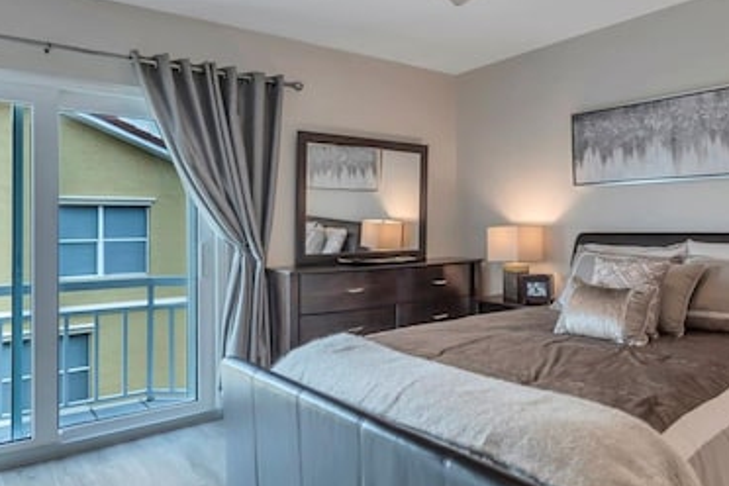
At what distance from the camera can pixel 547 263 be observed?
395cm

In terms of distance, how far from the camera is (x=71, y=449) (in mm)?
3494

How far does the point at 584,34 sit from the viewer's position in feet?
11.9

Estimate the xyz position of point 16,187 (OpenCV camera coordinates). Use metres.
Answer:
(-1.84, -0.31, 3.43)

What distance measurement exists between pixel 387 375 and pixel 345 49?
2926 mm

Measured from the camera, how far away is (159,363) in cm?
404

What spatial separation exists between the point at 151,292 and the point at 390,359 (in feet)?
7.73

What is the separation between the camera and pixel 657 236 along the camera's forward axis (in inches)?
123

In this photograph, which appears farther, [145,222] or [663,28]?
[145,222]

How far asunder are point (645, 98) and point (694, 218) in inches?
31.8

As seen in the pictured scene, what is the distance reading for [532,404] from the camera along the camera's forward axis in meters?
1.50

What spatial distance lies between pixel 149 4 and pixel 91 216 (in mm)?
1276

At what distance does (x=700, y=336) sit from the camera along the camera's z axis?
91.1 inches

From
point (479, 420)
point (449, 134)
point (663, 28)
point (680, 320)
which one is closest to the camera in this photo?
point (479, 420)

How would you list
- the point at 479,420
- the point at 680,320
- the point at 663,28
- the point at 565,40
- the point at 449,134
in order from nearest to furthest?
the point at 479,420
the point at 680,320
the point at 663,28
the point at 565,40
the point at 449,134

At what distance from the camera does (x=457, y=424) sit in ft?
5.00

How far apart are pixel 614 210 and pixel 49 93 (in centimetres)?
338

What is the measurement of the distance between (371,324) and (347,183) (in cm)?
105

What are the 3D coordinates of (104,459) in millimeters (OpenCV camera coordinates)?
(-1357, 1157, 3389)

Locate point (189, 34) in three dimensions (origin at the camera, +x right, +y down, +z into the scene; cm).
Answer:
(-105, -129, 367)

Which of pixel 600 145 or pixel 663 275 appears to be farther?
pixel 600 145

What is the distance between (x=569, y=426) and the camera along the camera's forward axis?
1.34 metres

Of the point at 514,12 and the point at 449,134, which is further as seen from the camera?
the point at 449,134
